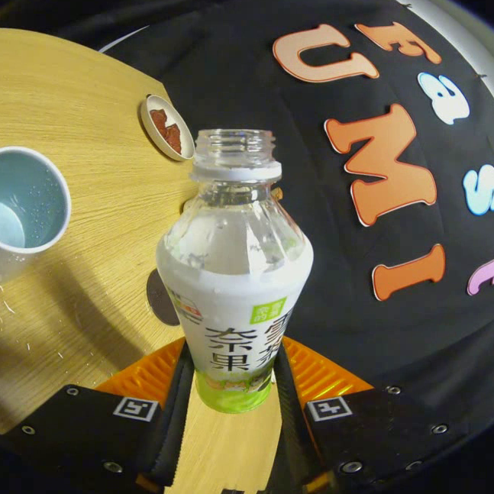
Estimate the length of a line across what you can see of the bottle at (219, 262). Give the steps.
Physical size ≈ 5.4 cm
Endpoints: (159, 243), (301, 290)
Apparent size = √((301 − 159)² + (290 − 243)²) = 150 px
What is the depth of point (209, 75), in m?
0.64
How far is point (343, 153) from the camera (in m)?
0.62
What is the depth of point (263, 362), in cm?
11.0
